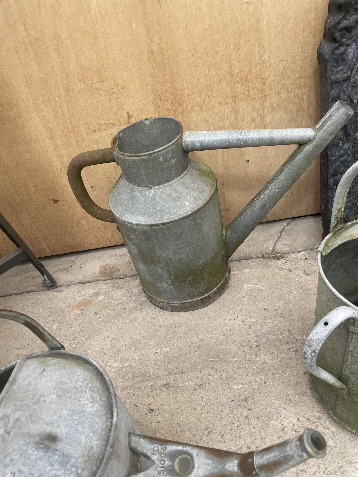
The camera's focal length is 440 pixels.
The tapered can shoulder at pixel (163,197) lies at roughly 32 inches from the camera.
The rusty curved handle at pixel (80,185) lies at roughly 36 inches from the camera.
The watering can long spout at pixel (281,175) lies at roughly 33 inches from the camera.
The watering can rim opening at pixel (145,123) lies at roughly 35 inches from the camera.
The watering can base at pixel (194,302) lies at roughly 37 inches from the camera.
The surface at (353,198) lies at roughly 38 inches from the camera.
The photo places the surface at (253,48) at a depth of 35 inches.
